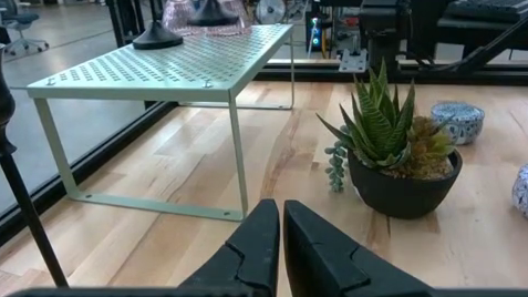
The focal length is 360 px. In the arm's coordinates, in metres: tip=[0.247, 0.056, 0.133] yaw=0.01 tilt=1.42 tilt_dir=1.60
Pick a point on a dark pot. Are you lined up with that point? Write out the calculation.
Dark pot: at (401, 197)
Going straight down, the gripper lands: below the picture
Error right in the picture: about 0.120 m
Error up in the picture: about 0.184 m
Picture right, in the arm's axes = (cos(yaw), sin(yaw)) = (cos(0.01), sin(0.01)) = (1.000, 0.010)
Picture up, in the arm's axes = (-sin(yaw), cos(yaw)) = (-0.010, 1.000)
Move = error right * picture right + error up * picture up = 0.120 * (1.000, 0.010) + 0.184 * (-0.010, 1.000) = (0.118, 0.185) m
Target = tip + move = (0.247, 0.056) + (0.118, 0.185) = (0.365, 0.241) m
Length of the move = sqrt(0.118^2 + 0.185^2) = 0.219 m
Lined up (within 0.02 m)? 0.219 >= 0.02, so no
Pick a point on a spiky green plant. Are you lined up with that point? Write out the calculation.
Spiky green plant: at (379, 125)
Going straight down, the gripper lands: below the picture
Error right in the picture: about 0.103 m
Error up in the picture: about 0.212 m
Picture right, in the arm's axes = (cos(yaw), sin(yaw)) = (cos(0.01), sin(0.01)) = (1.000, 0.010)
Picture up, in the arm's axes = (-sin(yaw), cos(yaw)) = (-0.010, 1.000)
Move = error right * picture right + error up * picture up = 0.103 * (1.000, 0.010) + 0.212 * (-0.010, 1.000) = (0.101, 0.213) m
Target = tip + move = (0.247, 0.056) + (0.101, 0.213) = (0.348, 0.269) m
Length of the move = sqrt(0.101^2 + 0.213^2) = 0.236 m
Lined up (within 0.02 m)? 0.236 >= 0.02, so no
